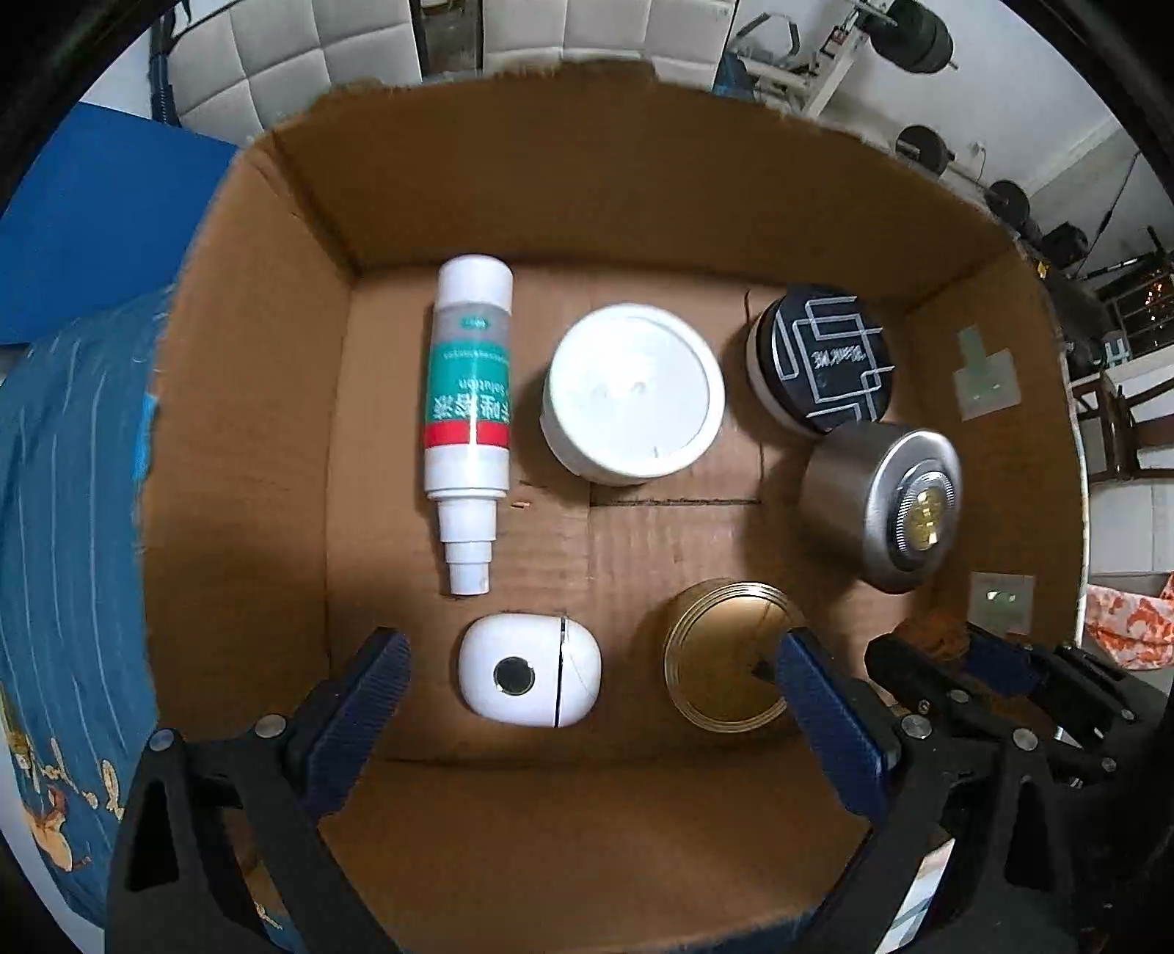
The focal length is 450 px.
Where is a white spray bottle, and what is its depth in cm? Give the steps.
Location: (470, 411)
Edge pixels: (423, 424), (510, 426)
Span in the image = sqrt((510 - 423)^2 + (426 - 424)^2) = 87 px
Actual span ≈ 3.2 cm
Depth = focal length * actual span / span in the image = 450 * 3.2 / 87 = 16.6 cm
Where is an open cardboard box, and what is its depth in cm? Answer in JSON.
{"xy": [243, 455], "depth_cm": 11.4}
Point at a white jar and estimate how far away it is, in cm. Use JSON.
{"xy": [635, 396], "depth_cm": 15.4}
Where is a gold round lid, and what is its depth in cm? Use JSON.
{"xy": [727, 654], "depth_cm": 15.9}
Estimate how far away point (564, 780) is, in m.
0.161
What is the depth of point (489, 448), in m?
0.155
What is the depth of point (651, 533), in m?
0.190
